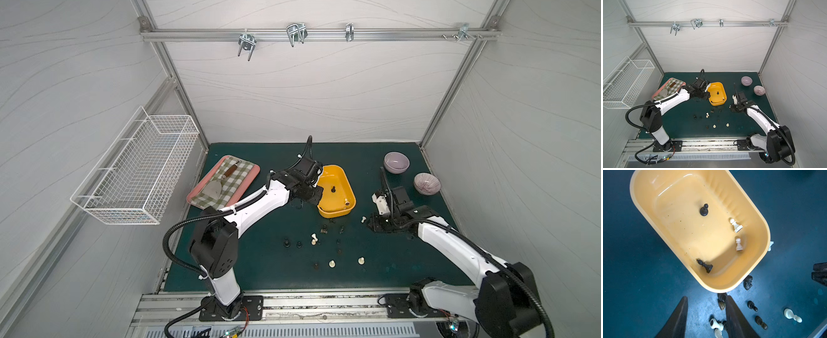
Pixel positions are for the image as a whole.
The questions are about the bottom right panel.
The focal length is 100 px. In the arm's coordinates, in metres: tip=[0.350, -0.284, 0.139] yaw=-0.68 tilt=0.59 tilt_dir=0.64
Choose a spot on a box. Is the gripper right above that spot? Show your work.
Box: pixel (683, 226)
Going straight down, the gripper lands at: (699, 286)
Offset right in the picture ≈ -0.032 m
Offset up in the picture ≈ 0.105 m
Picture right, in the arm's axes = (cos(yaw), sin(yaw)) = (cos(-0.68), sin(-0.68)) = (0.778, -0.629)
Picture up, in the arm's axes = (-sin(yaw), cos(yaw)) = (0.629, 0.778)
Move = offset right · picture right + offset up · picture up = -0.032 · (0.778, -0.629) + 0.105 · (0.629, 0.778) = (0.041, 0.102) m
New position = tip + move = (0.350, -0.284) + (0.041, 0.102) = (0.391, -0.182) m
Distance to move = √(0.041² + 0.102²) = 0.110 m
Lined up (within 0.02 m)? 0.110 ≥ 0.02, so no
